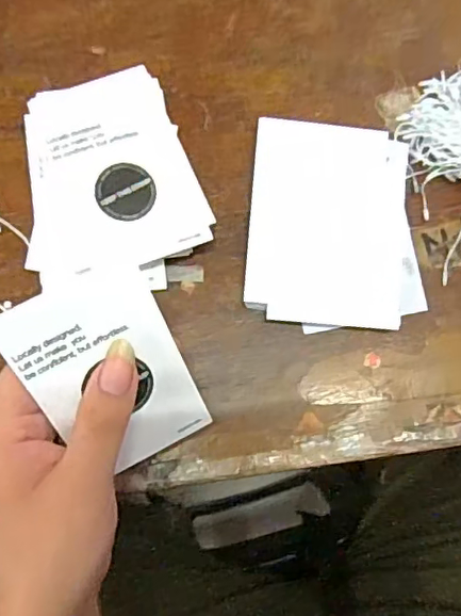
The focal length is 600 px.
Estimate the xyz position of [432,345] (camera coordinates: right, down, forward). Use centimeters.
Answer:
(11.1, 2.2, 32.2)

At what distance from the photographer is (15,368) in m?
0.239

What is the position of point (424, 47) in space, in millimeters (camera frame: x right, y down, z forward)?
(113, -146, 362)

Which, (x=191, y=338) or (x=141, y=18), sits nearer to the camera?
(x=191, y=338)

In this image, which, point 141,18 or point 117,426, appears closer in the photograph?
point 117,426

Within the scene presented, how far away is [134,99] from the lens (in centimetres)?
33.1

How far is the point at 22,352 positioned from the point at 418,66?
270 mm

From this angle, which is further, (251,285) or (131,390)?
(251,285)

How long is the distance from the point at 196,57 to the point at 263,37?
40 mm

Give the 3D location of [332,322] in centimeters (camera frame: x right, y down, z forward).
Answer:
(5.5, 0.9, 31.7)

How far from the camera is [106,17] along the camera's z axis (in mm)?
361

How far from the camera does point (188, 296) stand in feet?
1.066

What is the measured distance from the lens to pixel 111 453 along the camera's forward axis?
0.246 metres

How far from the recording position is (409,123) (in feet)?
1.128

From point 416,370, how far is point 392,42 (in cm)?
18.8

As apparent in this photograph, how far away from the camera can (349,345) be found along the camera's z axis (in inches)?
12.69

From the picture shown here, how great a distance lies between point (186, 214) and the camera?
1.037 ft

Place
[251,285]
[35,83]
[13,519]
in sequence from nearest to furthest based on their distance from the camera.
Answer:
[13,519]
[251,285]
[35,83]

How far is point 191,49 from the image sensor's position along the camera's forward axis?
0.358 m

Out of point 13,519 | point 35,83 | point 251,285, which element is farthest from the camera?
point 35,83

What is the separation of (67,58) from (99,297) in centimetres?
17.5

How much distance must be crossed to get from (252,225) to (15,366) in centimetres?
14.4

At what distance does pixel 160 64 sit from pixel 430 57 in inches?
6.01
